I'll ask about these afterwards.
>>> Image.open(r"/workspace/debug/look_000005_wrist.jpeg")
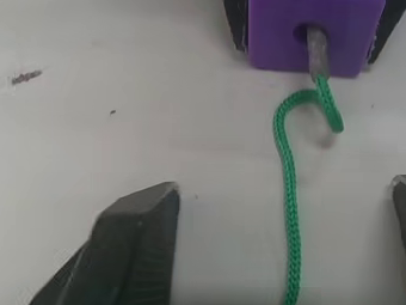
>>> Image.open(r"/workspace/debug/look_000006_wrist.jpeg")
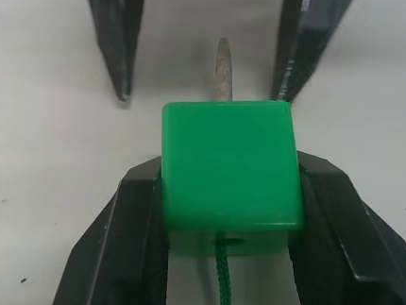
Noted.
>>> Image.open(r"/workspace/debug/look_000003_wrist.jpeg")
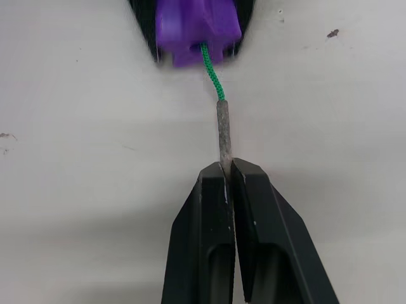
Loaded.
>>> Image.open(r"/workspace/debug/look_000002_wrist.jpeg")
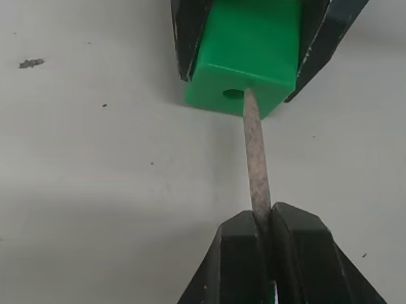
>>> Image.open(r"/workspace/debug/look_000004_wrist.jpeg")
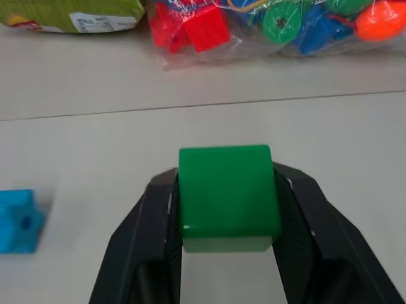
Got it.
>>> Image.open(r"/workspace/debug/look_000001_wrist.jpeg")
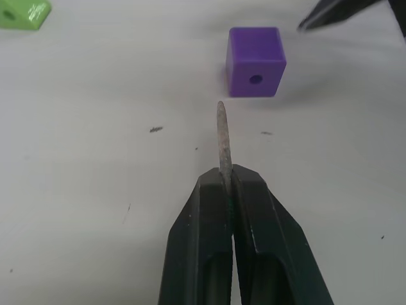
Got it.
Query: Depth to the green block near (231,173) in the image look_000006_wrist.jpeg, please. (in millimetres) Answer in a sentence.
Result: The estimated depth of the green block near (231,173) in the image look_000006_wrist.jpeg from the camera is 75 mm.
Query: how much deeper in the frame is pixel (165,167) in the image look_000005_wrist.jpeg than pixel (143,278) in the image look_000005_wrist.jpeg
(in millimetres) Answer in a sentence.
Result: From the viewpoint, pixel (165,167) in the image look_000005_wrist.jpeg is farther than pixel (143,278) in the image look_000005_wrist.jpeg by approximately 38 mm.
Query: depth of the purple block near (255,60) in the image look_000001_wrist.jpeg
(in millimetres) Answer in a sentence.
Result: The purple block near (255,60) in the image look_000001_wrist.jpeg appears at a camera distance of 128 mm.
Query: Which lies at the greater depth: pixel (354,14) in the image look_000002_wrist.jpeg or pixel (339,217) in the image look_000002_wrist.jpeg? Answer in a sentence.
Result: Comparing pixel (354,14) in the image look_000002_wrist.jpeg with pixel (339,217) in the image look_000002_wrist.jpeg, the object at greater depth is pixel (339,217) in the image look_000002_wrist.jpeg.
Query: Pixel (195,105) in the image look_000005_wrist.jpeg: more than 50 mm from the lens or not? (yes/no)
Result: Yes.
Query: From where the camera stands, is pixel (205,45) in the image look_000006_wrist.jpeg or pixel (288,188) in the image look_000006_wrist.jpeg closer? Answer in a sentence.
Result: Of pixel (205,45) in the image look_000006_wrist.jpeg and pixel (288,188) in the image look_000006_wrist.jpeg, the lower depth value goes to pixel (288,188) in the image look_000006_wrist.jpeg.
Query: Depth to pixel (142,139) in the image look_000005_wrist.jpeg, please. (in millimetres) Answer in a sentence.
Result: From the lens, pixel (142,139) in the image look_000005_wrist.jpeg is about 111 mm away.
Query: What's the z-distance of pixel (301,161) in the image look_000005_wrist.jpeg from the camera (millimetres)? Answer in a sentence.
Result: The range from the camera to pixel (301,161) in the image look_000005_wrist.jpeg is 106 mm.
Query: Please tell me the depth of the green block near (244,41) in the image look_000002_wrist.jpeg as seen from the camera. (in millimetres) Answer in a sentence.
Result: Seen from the camera, the green block near (244,41) in the image look_000002_wrist.jpeg lies at a depth of 109 mm.
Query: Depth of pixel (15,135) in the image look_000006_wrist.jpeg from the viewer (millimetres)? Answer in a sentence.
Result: Pixel (15,135) in the image look_000006_wrist.jpeg appears at a camera distance of 105 mm.
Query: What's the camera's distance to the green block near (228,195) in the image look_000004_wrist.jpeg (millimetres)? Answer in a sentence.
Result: The green block near (228,195) in the image look_000004_wrist.jpeg appears at a camera distance of 79 mm.
